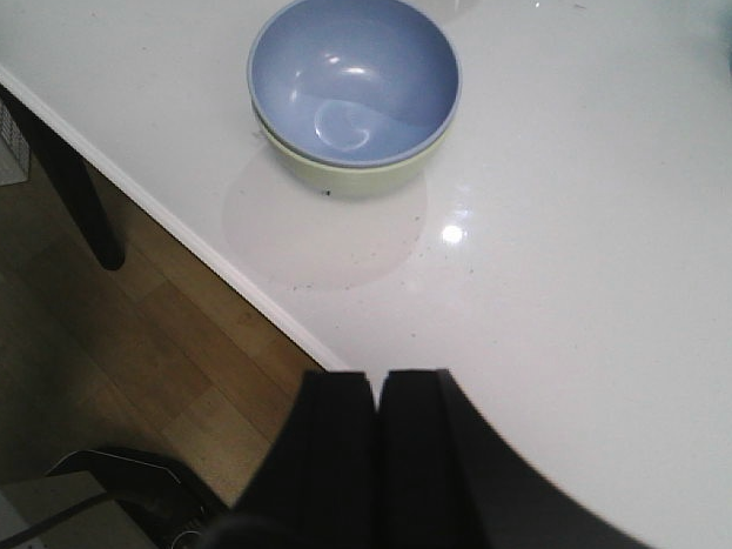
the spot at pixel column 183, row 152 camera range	16.5 inches
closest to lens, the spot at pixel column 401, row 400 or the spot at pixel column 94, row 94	the spot at pixel column 401, row 400
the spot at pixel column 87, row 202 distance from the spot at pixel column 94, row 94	23.0 inches
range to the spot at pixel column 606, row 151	17.3 inches
